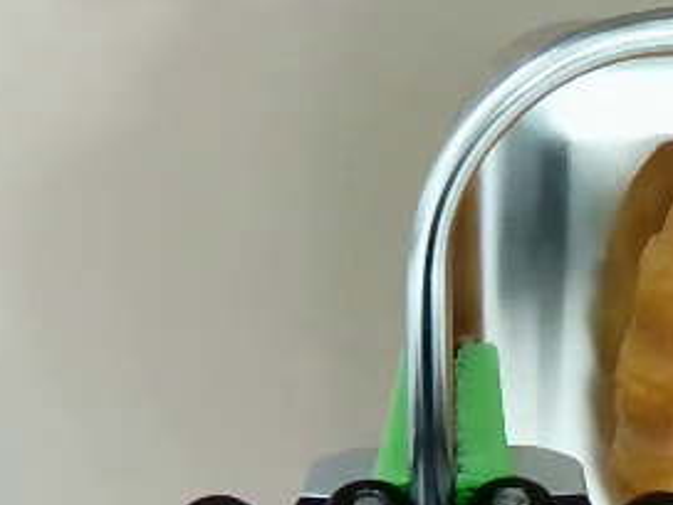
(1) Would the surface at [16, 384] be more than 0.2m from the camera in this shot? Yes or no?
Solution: yes
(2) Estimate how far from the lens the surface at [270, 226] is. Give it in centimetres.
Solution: around 30.1cm
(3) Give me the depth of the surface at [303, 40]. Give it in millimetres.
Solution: around 279mm
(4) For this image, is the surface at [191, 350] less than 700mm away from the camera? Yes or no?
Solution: yes
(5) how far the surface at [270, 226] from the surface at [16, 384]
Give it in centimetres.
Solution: around 12.6cm
